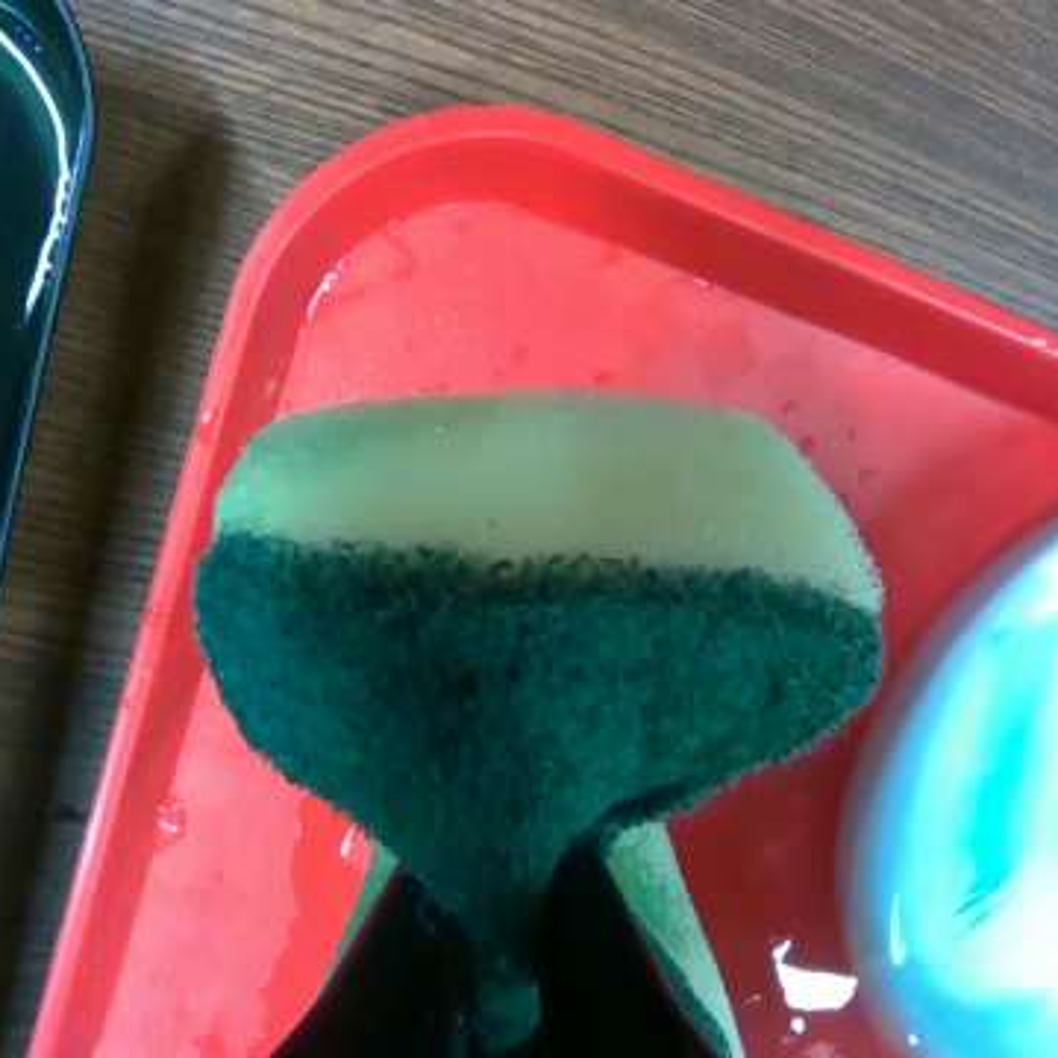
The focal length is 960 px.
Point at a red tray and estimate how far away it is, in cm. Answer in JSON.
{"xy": [495, 254], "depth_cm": 18.1}
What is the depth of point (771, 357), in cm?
20.1
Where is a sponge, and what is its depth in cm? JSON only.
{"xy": [542, 592], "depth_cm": 6.9}
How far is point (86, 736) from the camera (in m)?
0.187
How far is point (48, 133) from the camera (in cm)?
15.7
